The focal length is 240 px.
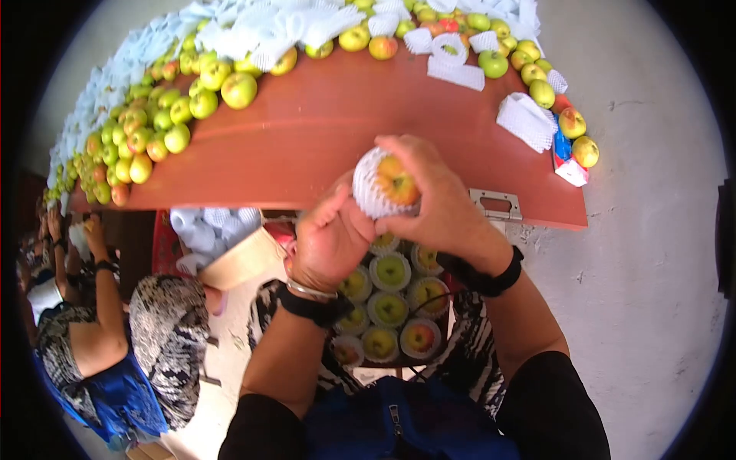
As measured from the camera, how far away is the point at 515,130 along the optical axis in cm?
36.6

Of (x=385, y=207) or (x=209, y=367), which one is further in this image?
(x=209, y=367)

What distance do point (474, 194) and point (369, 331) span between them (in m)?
0.332

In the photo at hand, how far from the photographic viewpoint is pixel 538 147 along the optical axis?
0.366 meters

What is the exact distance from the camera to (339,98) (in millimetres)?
403

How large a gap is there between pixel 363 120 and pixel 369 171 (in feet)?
0.801

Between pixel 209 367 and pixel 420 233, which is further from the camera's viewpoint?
pixel 209 367

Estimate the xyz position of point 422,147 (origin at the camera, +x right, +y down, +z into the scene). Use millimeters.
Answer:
(45, -88, 215)

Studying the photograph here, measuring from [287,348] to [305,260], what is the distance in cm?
10.5

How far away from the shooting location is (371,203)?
8.93 inches

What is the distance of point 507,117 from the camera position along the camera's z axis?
348mm

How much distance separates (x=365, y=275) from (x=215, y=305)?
1.880 feet

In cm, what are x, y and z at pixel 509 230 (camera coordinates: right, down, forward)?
(49.1, -2.7, 76.3)

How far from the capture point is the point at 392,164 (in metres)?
0.223

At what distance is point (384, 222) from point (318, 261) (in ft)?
0.250

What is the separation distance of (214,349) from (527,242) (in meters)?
1.179

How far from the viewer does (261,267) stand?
1.978 feet

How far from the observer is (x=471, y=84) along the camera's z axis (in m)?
0.377

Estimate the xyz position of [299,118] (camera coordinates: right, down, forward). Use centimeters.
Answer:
(-14.8, -23.2, 40.1)

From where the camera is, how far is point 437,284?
46.9 cm
